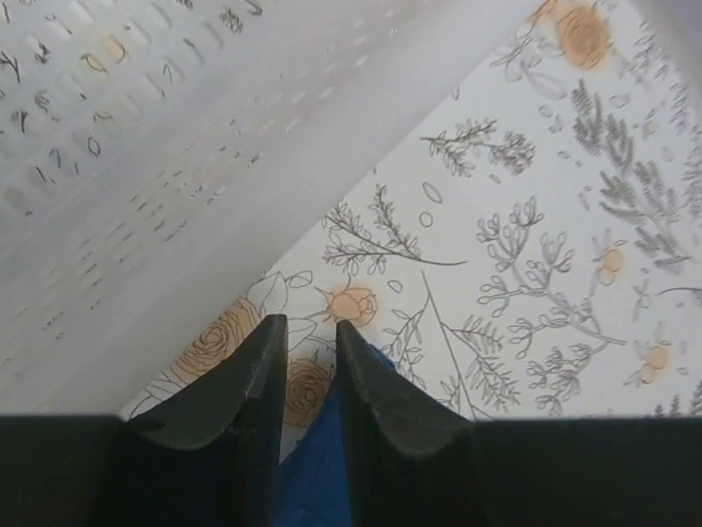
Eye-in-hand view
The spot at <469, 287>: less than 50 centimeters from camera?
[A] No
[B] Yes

[B] Yes

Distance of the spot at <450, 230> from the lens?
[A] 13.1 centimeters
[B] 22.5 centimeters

[B] 22.5 centimeters

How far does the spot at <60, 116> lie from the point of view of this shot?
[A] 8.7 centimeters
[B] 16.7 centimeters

[B] 16.7 centimeters

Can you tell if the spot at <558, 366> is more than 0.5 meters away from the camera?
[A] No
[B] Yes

[A] No

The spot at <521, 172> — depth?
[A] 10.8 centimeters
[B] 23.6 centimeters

[B] 23.6 centimeters

